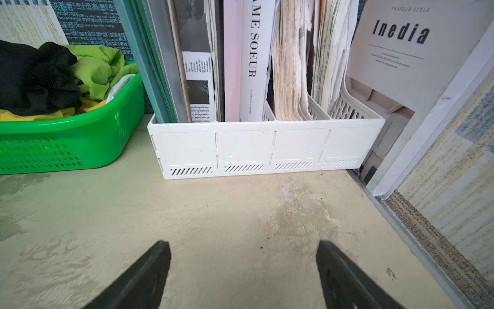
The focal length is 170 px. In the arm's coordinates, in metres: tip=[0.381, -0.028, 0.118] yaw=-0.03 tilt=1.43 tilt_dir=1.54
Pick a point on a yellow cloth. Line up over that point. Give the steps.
Yellow cloth: at (49, 117)
Where the gripper would land: below the image
Gap right in the image ≈ -0.240 m
Gap up in the image ≈ 0.145 m
Image right, in the arm's axes = (cos(yaw), sin(yaw)) = (cos(-0.03), sin(-0.03)) = (1.000, -0.030)
Image up, in the arm's axes = (-sin(yaw), cos(yaw)) = (0.030, 1.000)
Move = gap right · image right + gap up · image up = -0.240 · (1.000, -0.030) + 0.145 · (0.030, 1.000) = (-0.236, 0.152) m
Goal = tip + move = (0.381, -0.028) + (-0.236, 0.152) = (0.145, 0.124) m
Length of the move = √((-0.236)² + 0.152²) = 0.281 m
Lined up before moving (within 0.02 m)? 0.281 ≥ 0.02, so no
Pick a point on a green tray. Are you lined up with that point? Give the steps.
Green tray: at (79, 142)
Where the gripper would land: below the image
Gap right in the image ≈ -0.220 m
Gap up in the image ≈ 0.146 m
Image right, in the arm's axes = (cos(yaw), sin(yaw)) = (cos(-0.03), sin(-0.03)) = (1.000, -0.030)
Image up, in the arm's axes = (-sin(yaw), cos(yaw)) = (0.030, 1.000)
Move = gap right · image right + gap up · image up = -0.220 · (1.000, -0.030) + 0.146 · (0.030, 1.000) = (-0.216, 0.153) m
Goal = tip + move = (0.381, -0.028) + (-0.216, 0.153) = (0.165, 0.125) m
Length of the move = √((-0.216)² + 0.153²) = 0.265 m
Lined up (within 0.02 m)? 0.265 ≥ 0.02, so no
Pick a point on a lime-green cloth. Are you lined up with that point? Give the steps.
Lime-green cloth: at (98, 70)
Where the gripper would land: below the image
Gap right in the image ≈ -0.226 m
Gap up in the image ≈ 0.231 m
Image right, in the arm's axes = (cos(yaw), sin(yaw)) = (cos(-0.03), sin(-0.03)) = (1.000, -0.030)
Image up, in the arm's axes = (-sin(yaw), cos(yaw)) = (0.030, 1.000)
Move = gap right · image right + gap up · image up = -0.226 · (1.000, -0.030) + 0.231 · (0.030, 1.000) = (-0.219, 0.238) m
Goal = tip + move = (0.381, -0.028) + (-0.219, 0.238) = (0.162, 0.210) m
Length of the move = √((-0.219)² + 0.238²) = 0.323 m
Lined up (within 0.02 m)? 0.323 ≥ 0.02, so no
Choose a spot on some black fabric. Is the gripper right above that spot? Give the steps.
Black fabric: at (50, 92)
Where the gripper would land: below the image
Gap right in the image ≈ -0.245 m
Gap up in the image ≈ 0.166 m
Image right, in the arm's axes = (cos(yaw), sin(yaw)) = (cos(-0.03), sin(-0.03)) = (1.000, -0.030)
Image up, in the arm's axes = (-sin(yaw), cos(yaw)) = (0.030, 1.000)
Move = gap right · image right + gap up · image up = -0.245 · (1.000, -0.030) + 0.166 · (0.030, 1.000) = (-0.240, 0.173) m
Goal = tip + move = (0.381, -0.028) + (-0.240, 0.173) = (0.141, 0.145) m
Length of the move = √((-0.240)² + 0.173²) = 0.296 m
Lined up (within 0.02 m)? 0.296 ≥ 0.02, so no
